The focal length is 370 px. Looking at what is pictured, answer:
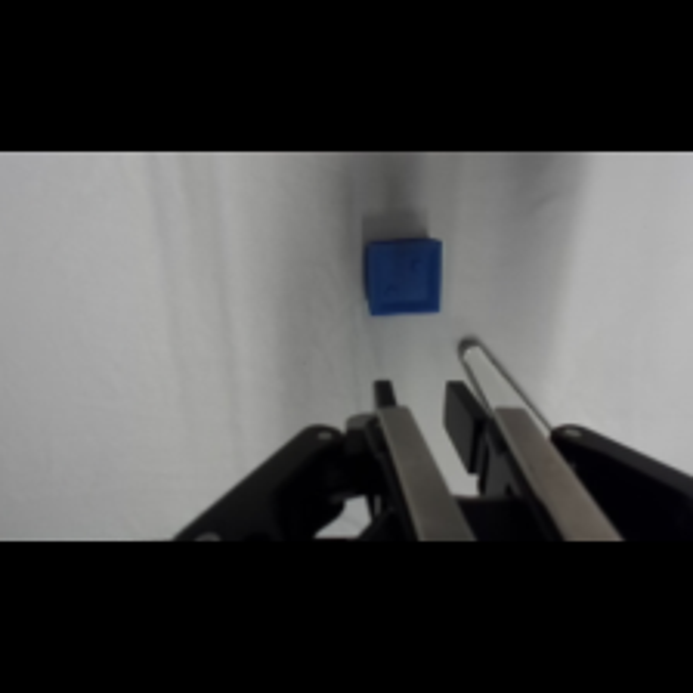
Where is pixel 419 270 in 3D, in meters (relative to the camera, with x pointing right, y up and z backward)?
(0.055, 0.063, -0.291)

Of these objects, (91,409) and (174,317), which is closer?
(174,317)

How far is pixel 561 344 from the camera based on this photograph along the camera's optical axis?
1.178ft

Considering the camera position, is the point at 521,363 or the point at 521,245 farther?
the point at 521,363

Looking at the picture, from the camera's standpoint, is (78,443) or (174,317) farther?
(78,443)

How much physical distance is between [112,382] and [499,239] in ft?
1.283

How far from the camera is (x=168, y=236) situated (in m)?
0.329

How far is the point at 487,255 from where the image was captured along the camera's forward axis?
0.334 m

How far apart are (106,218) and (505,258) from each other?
1.153 ft

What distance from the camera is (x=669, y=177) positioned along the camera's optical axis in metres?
0.314

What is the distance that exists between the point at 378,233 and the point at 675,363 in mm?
317

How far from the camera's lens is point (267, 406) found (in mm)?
380

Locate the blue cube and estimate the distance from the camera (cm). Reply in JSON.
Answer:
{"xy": [403, 273], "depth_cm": 29.3}

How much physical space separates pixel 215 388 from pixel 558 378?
1.119 feet

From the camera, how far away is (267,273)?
33.9 centimetres

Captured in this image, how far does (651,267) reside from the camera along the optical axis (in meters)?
0.337

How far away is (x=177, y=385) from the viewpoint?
37.2cm

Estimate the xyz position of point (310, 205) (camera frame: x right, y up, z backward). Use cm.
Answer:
(-3.2, 12.5, -32.1)
